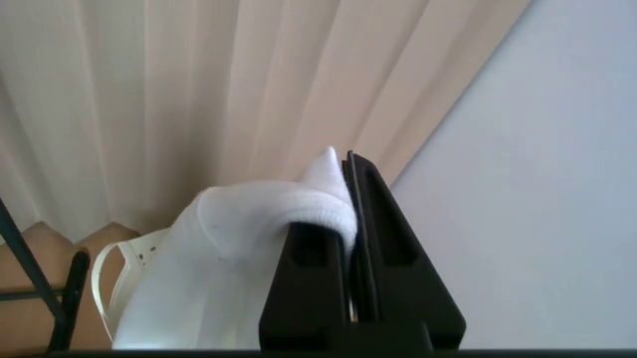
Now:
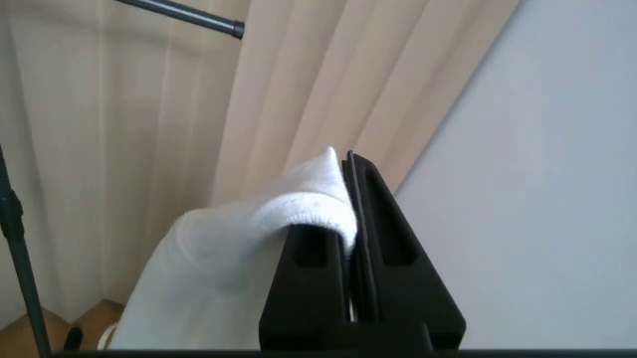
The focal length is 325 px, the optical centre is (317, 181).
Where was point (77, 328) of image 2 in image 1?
[83, 253]
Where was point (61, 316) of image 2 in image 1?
[64, 235]
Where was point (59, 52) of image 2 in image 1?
out of view
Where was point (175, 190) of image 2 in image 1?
[186, 67]
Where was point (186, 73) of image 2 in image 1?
out of view
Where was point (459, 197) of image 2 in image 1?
[587, 73]
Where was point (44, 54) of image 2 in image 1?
out of view
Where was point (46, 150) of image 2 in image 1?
out of view
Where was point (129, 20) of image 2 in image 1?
out of view
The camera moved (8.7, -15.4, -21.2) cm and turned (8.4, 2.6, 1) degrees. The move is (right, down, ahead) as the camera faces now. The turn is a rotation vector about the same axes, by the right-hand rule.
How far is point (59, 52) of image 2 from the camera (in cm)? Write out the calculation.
Match in image 1: out of view, so can't triangulate
Depth by eye: about 59.1 cm
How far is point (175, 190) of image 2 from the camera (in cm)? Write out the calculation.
Match in image 1: (186, 67)
Lens distortion: small
Without the rotation = (186, 67) rotated by (-8.4, -2.6, -1) degrees = (172, 119)
Disparity in y = 119 - 190 = -71 px
Pixels from centre = 119 - 181 = -62 px
Depth = (focal length * move down - pixels from centre * move ahead) / disparity = (325 * (-15.4) - (-62) * (-21.2)) / (-71) = (-5005 - 1314.4) / (-71) = -6319.4 / (-71) = 89.0 cm
